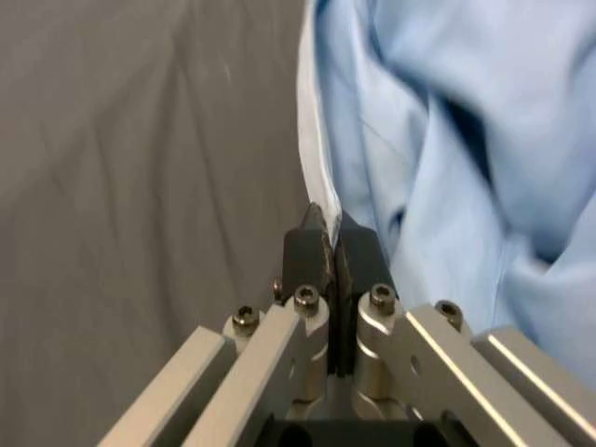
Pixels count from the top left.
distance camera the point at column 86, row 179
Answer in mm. 241 mm
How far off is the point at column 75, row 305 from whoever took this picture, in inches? 7.6 in
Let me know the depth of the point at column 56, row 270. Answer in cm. 20.5 cm
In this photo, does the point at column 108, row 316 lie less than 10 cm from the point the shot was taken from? no
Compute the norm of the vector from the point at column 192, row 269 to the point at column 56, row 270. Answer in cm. 9.6 cm
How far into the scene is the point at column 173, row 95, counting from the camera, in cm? 28.4 cm
